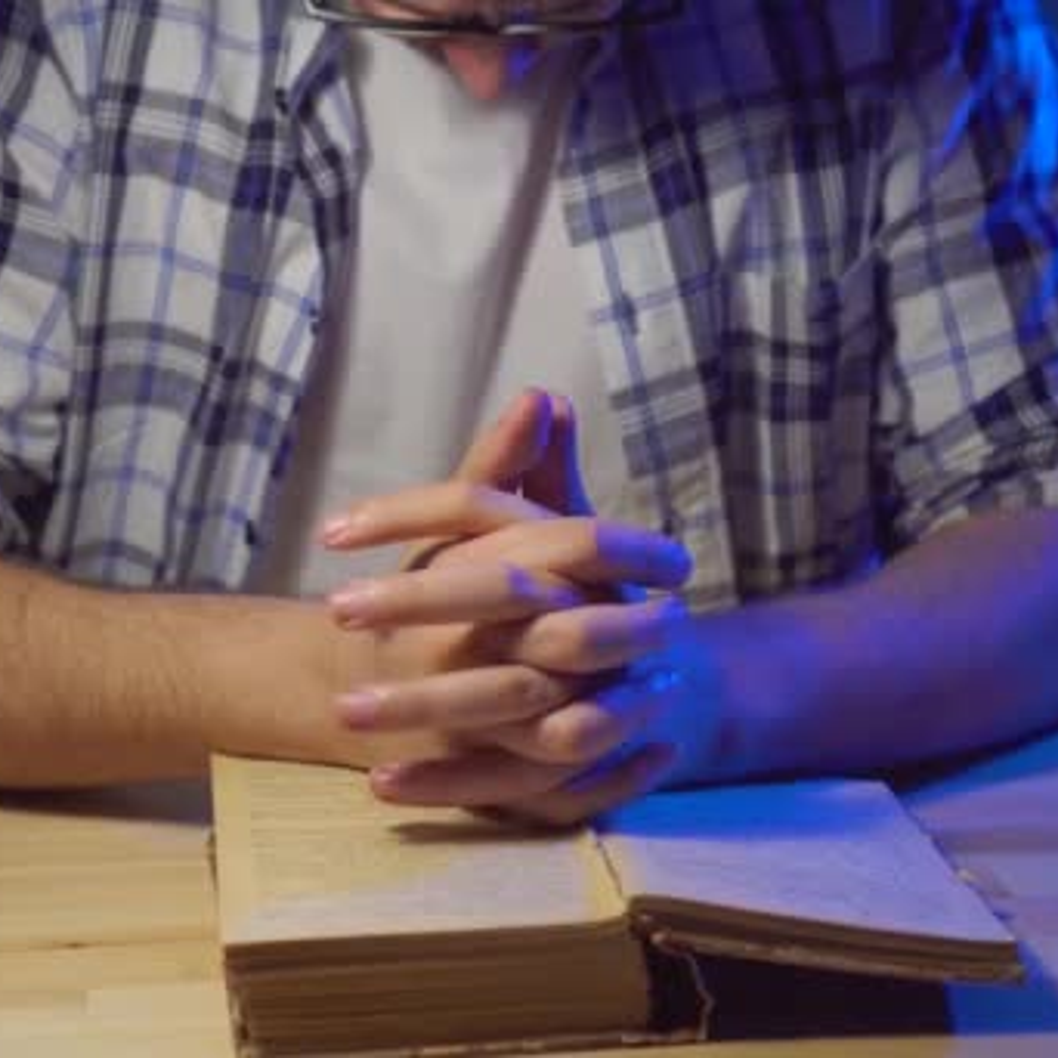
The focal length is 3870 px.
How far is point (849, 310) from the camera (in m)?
1.53
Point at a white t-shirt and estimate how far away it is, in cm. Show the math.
Position in the image: (443, 301)
Opposite edges: (363, 573), (555, 47)
Apparent span = √((555 - 363)² + (573 - 47)²) = 560 px
True span ≈ 22.1 cm
Distance from the camera = focal length · true span / apparent span = 3870 · 22.1 / 560 = 152.7 cm
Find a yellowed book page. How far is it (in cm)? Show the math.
Position in the image: (385, 864)
Opposite edges: (215, 839), (620, 898)
Apparent span = √((620 - 215)² + (898 - 839)²) = 409 px
True span ≈ 12.0 cm
Distance from the camera = focal length · true span / apparent span = 3870 · 12.0 / 409 = 113.5 cm
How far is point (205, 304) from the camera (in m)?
1.49
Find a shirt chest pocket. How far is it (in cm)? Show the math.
Position in the image: (799, 422)
Opposite edges: (796, 586), (799, 276)
Apparent span = √((799 - 796)² + (586 - 276)²) = 310 px
True span ≈ 12.4 cm
Distance from the camera = focal length · true span / apparent span = 3870 · 12.4 / 310 = 154.8 cm
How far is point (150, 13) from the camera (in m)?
1.50
